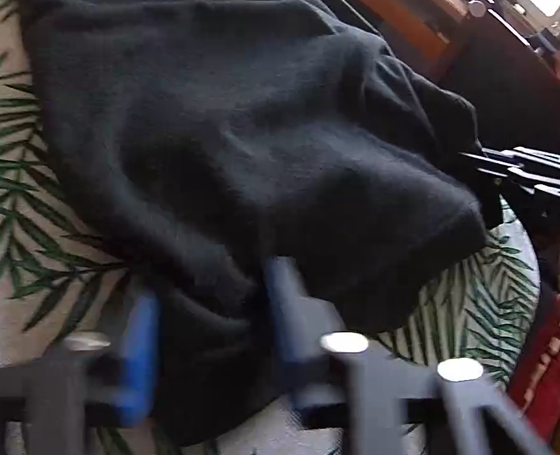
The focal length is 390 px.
**Question:** How distant is the spot at (371, 211) from the spot at (81, 21) in millimeters? A rough figure will do.
**Answer:** In the real scene, the spot at (81, 21) and the spot at (371, 211) are separated by 148 millimetres, point to point.

**Question:** From this vantage point, how far off is the spot at (26, 121) in millimeters? A rough figure will do.
**Answer:** The spot at (26, 121) lies at roughly 132 millimetres from the camera.

**Question:** Does the spot at (275, 126) lie farther from the camera than the spot at (246, 359)? Yes or no?
**Answer:** yes

**Question:** depth from camera for the spot at (371, 211)
Measure in millimeters. A rough figure will do.
**Answer:** The spot at (371, 211) sits 150 millimetres from the camera.

**Question:** Is the spot at (247, 409) more distant from the camera than 70 millimetres? Yes or no?
**Answer:** yes

**Question:** How far does the camera sit from the spot at (536, 68) in millimeters? A rough figure will do.
**Answer:** The camera sees the spot at (536, 68) at a depth of 537 millimetres.

**Question:** Give me the range from the camera to the spot at (81, 21). Measure in millimeters. A rough figure will do.
**Answer:** The distance from the camera to the spot at (81, 21) comes out to 138 millimetres.

**Question:** What distance is there between the spot at (246, 359) and the spot at (26, 121) in millimeters? A rough figure will do.
**Answer:** Taking depth into account, the spot at (246, 359) and the spot at (26, 121) are 126 millimetres apart.

